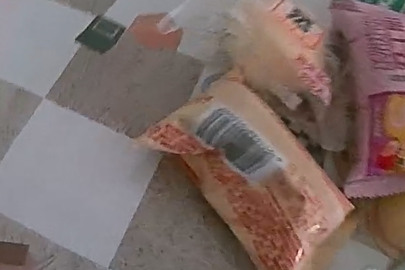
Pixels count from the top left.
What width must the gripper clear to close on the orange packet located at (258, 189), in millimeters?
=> Measured across, the orange packet located at (258, 189) comes to 47mm.
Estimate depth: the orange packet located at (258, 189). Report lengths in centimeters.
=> The z-distance from the camera to the orange packet located at (258, 189) is 16.7cm.
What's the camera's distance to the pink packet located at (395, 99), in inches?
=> The pink packet located at (395, 99) appears at a camera distance of 6.9in.
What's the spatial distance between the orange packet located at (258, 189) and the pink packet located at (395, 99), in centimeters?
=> As the crow flies, the orange packet located at (258, 189) to the pink packet located at (395, 99) is 8.2cm.
